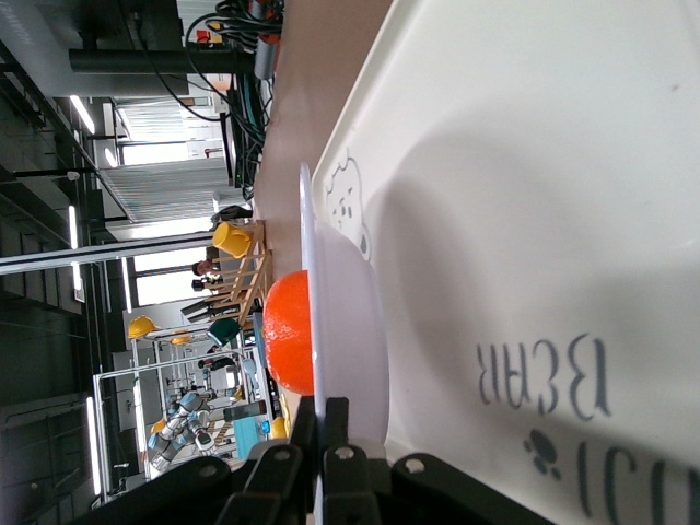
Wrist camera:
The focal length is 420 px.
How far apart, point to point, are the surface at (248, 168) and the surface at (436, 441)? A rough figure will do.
92 centimetres
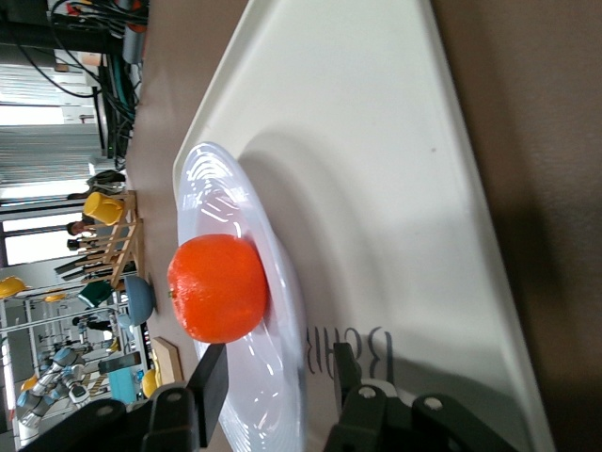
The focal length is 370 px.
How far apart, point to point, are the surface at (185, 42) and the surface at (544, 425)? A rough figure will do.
41 centimetres
